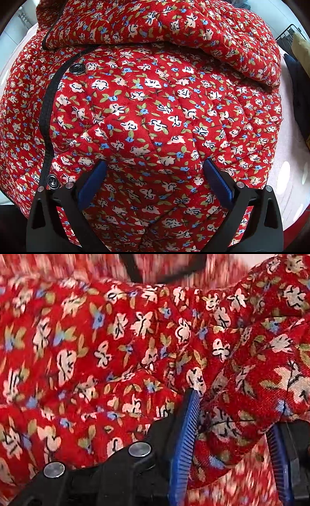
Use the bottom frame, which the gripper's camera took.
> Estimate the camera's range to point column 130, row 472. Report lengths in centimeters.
7.3 centimeters from the camera.
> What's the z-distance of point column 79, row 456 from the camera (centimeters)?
Its depth is about 14.8 centimeters.
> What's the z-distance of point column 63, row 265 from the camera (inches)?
9.5 inches or so.
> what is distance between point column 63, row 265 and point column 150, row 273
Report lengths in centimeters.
Best guess: 8.5 centimeters.
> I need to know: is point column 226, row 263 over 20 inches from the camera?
No.
